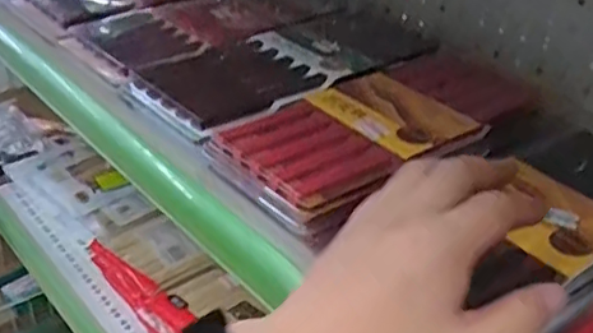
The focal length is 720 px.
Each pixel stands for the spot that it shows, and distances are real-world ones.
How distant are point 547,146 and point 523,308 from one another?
24.7 cm

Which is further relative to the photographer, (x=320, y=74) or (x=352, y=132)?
(x=320, y=74)

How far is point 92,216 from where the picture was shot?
95.6 cm

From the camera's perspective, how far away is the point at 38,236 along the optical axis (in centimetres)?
109.4

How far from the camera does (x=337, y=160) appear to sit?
0.464m

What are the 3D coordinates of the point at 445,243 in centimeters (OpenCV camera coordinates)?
(6.6, 3.4, 31.7)

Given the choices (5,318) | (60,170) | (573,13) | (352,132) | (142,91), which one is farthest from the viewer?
(5,318)

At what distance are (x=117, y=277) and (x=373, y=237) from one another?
1.881ft

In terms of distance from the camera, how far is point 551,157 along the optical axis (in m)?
0.526

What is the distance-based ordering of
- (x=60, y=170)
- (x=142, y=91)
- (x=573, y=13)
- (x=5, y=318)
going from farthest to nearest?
(x=5, y=318) → (x=60, y=170) → (x=573, y=13) → (x=142, y=91)

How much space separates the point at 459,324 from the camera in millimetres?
302

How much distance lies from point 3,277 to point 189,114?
1.162m

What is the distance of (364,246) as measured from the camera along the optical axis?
1.077 feet

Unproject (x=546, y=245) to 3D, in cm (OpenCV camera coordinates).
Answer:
(14.6, 4.6, 41.6)

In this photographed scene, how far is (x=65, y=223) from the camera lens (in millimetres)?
985

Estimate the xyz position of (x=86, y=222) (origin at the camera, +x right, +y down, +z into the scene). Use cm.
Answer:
(-27.8, 7.4, 95.3)

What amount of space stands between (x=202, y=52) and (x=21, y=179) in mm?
574

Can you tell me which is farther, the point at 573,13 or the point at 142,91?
the point at 573,13

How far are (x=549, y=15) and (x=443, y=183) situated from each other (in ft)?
1.205

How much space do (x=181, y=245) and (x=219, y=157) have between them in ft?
1.296

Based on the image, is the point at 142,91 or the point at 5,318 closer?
the point at 142,91

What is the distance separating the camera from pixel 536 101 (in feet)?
1.829

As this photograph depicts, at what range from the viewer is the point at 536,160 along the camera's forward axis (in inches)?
20.65
